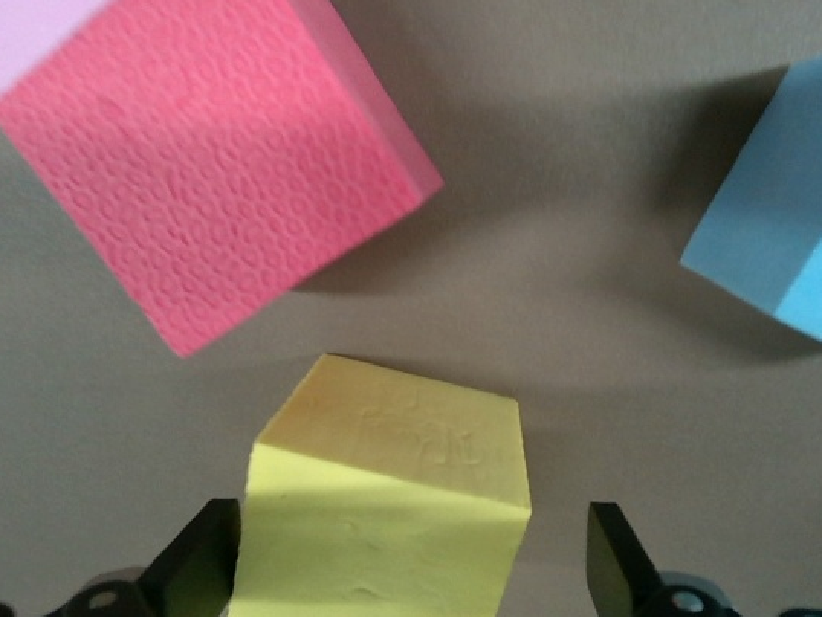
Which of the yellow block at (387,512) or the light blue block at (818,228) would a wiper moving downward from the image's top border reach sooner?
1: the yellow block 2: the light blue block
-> 2
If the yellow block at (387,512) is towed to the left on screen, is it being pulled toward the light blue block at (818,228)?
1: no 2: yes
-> 1
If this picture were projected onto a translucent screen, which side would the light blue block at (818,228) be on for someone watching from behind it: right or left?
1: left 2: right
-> 1
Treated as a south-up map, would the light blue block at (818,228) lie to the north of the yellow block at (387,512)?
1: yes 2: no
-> 2
